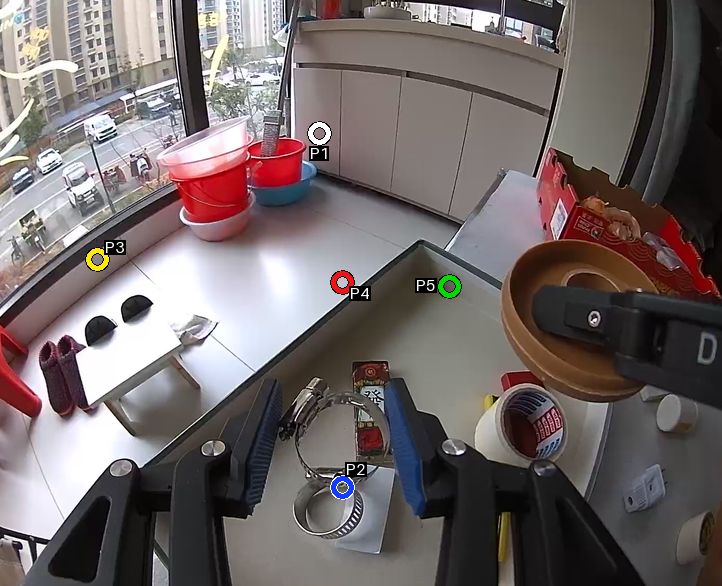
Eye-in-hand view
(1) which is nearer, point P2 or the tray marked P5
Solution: point P2
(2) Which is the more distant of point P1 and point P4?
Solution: point P1
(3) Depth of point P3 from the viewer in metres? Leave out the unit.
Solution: 0.948
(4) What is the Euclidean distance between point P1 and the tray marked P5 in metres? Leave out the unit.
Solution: 1.409
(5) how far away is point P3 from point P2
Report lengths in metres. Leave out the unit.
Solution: 1.333
